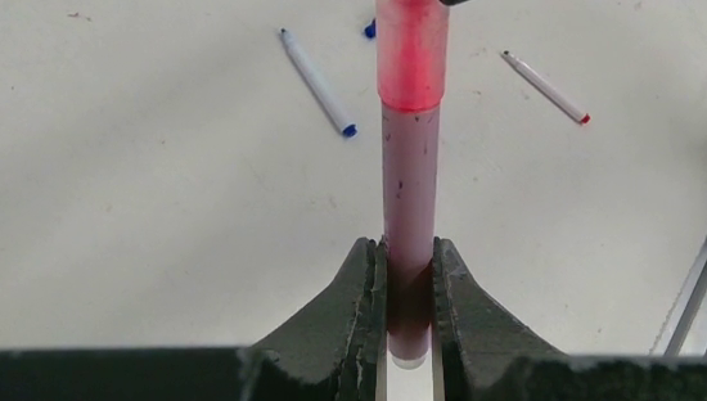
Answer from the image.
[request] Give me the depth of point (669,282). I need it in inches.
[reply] Roughly 15.5 in from the viewpoint.
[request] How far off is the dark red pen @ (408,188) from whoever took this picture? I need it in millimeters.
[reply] It's about 113 mm away.
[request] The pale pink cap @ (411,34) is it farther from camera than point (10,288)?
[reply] no
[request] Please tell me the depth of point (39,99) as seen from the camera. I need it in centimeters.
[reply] It's roughly 31.5 cm from the lens.
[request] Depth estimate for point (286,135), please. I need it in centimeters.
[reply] Estimated at 34.7 cm.
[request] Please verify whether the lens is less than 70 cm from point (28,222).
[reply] yes
